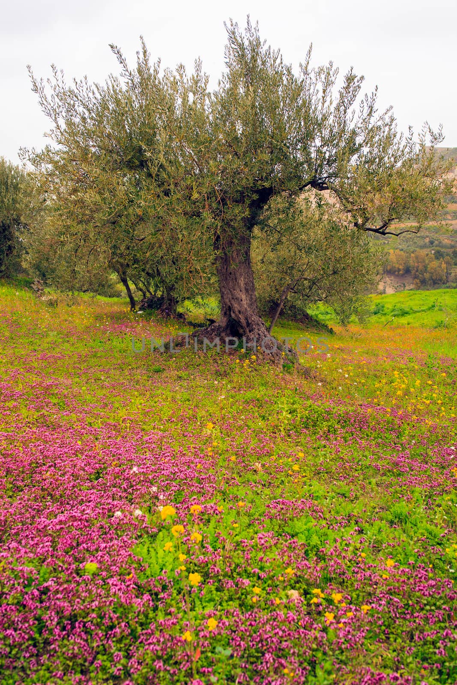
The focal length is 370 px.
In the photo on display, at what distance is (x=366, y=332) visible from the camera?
31.1 metres

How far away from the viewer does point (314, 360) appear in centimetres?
1536

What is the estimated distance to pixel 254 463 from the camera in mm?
6641

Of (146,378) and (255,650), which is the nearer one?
(255,650)

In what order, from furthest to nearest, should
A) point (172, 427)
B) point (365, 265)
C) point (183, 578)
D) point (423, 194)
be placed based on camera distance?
point (365, 265)
point (423, 194)
point (172, 427)
point (183, 578)

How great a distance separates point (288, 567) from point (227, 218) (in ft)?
35.6

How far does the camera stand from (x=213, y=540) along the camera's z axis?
4566 millimetres

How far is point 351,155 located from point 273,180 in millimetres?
2834

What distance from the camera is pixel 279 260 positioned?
704 inches

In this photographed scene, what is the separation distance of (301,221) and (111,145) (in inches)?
306

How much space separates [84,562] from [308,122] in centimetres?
1317

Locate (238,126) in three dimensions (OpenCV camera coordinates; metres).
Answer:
(0.32, -7.02, 11.85)

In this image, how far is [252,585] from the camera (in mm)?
4012

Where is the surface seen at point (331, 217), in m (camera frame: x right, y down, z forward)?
(4.06, -4.95, 14.44)

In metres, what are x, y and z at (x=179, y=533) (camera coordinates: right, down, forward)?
(-0.61, 2.38, 4.57)

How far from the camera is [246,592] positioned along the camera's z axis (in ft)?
12.8

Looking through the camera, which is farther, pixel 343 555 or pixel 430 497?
pixel 430 497

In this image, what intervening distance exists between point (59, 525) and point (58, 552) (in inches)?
15.9

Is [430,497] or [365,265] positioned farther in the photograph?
[365,265]

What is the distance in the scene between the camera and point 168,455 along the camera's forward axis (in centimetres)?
647

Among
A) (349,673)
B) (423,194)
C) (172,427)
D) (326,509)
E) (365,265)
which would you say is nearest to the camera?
(349,673)

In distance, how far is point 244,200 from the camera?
12.7m

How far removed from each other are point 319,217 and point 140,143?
7.08 m
